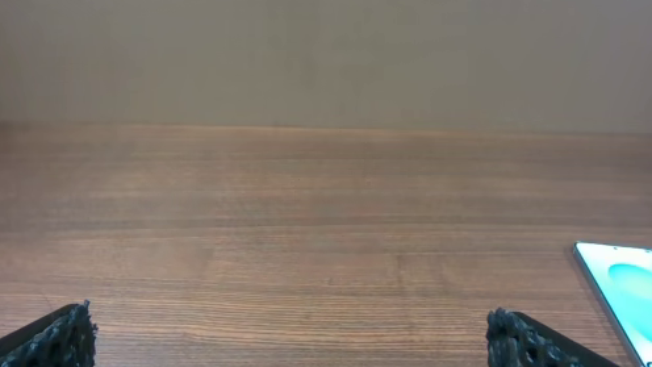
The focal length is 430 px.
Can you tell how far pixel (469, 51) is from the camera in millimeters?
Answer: 584
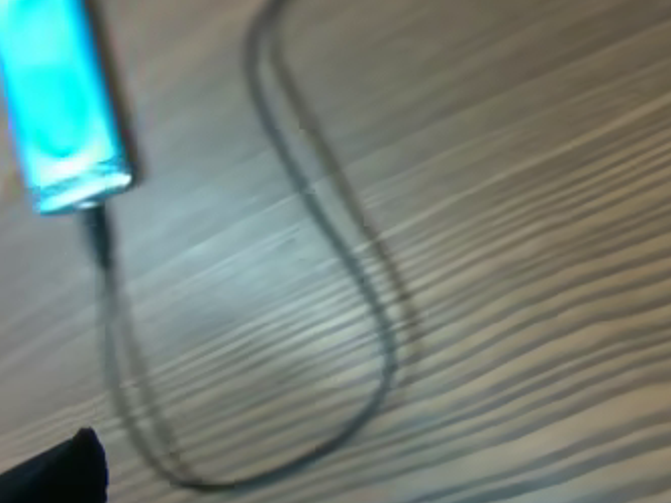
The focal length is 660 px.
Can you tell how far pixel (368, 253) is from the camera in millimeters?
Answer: 300
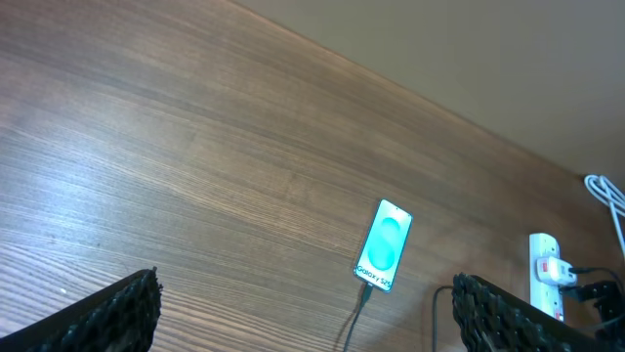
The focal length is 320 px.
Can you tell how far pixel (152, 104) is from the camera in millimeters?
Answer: 485
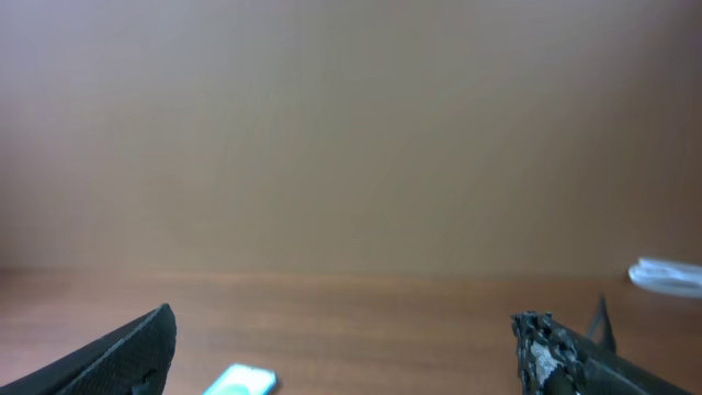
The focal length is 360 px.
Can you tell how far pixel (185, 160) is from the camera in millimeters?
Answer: 690
